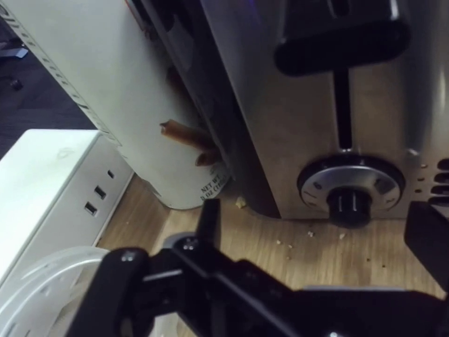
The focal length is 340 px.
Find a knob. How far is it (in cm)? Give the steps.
Location: (350, 208)
Endpoints: (328, 207), (370, 207)
Span in the image = 370 - 328 = 42 px
Physical span ~ 2.0 cm
Distance = focal length * physical span / span in the image = 340 * 2.0 / 42 = 16.2 cm
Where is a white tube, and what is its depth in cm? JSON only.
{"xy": [126, 103], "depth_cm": 17.2}
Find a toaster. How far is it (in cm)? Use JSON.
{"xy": [379, 107], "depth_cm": 13.4}
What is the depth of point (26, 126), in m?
1.980
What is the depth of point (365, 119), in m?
0.139
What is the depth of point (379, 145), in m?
0.150
